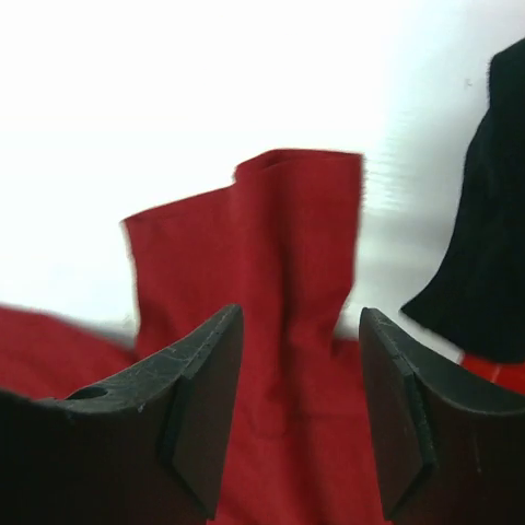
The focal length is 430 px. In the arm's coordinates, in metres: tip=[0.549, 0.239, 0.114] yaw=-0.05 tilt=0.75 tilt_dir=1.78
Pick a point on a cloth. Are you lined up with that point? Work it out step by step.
Cloth: pixel (265, 243)
Spot straight below the gripper: (341, 269)
Gap right in the image ≈ -0.043 m
Gap up in the image ≈ 0.014 m
Image right, in the arm's axes = (cos(yaw), sin(yaw)) = (cos(-0.05), sin(-0.05)) = (0.999, -0.050)
Image up, in the arm's axes = (-sin(yaw), cos(yaw)) = (0.050, 0.999)
Move = gap right * image right + gap up * image up = -0.043 * (0.999, -0.050) + 0.014 * (0.050, 0.999) = (-0.042, 0.016) m
New position = tip + move = (0.549, 0.239) + (-0.042, 0.016) = (0.507, 0.255) m
Length of the move = sqrt((-0.042)^2 + 0.016^2) = 0.045 m
Lined up (within 0.02 m)? 0.045 >= 0.02, so no
